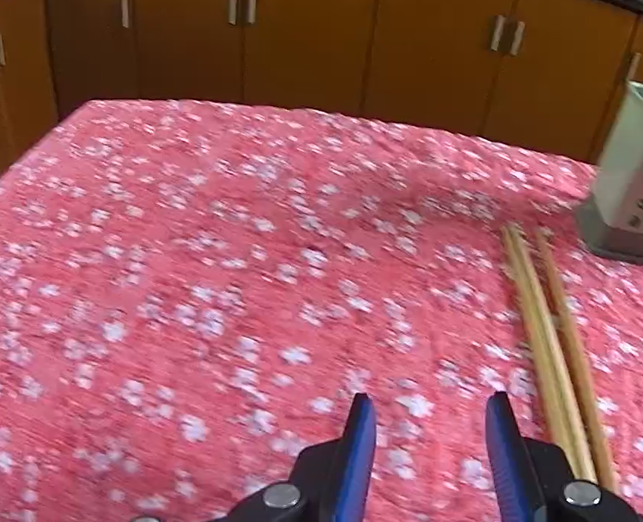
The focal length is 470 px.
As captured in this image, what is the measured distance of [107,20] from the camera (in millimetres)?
1252

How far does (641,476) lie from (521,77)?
1.300 metres

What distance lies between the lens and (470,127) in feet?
4.393

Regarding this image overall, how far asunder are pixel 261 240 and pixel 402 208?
89 millimetres

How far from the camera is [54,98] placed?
144.7 centimetres

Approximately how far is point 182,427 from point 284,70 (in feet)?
4.289

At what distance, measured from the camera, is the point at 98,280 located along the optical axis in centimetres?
23.0

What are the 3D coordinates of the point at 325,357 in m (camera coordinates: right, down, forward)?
(0.001, 0.042, 0.199)

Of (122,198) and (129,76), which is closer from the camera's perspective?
(122,198)

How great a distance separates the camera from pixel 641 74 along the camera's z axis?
3.547ft

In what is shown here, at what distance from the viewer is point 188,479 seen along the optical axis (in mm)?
155

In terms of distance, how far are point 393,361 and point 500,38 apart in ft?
4.059

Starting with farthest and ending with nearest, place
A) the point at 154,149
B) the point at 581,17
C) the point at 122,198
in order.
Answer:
the point at 581,17 > the point at 154,149 > the point at 122,198

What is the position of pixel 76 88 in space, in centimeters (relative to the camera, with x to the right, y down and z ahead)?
(-91.4, -61.4, 142.8)

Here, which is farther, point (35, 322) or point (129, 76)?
point (129, 76)

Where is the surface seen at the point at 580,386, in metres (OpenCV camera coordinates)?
(0.116, 0.057, 0.182)

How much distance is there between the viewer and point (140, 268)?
0.237 metres

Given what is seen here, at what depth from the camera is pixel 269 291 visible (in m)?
0.227

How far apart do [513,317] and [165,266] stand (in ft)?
0.599

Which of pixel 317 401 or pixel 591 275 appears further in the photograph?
pixel 591 275

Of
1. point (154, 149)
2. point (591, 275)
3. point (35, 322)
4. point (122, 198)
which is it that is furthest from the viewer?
point (154, 149)

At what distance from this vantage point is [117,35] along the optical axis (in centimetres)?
128.8

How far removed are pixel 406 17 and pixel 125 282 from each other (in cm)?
119.0
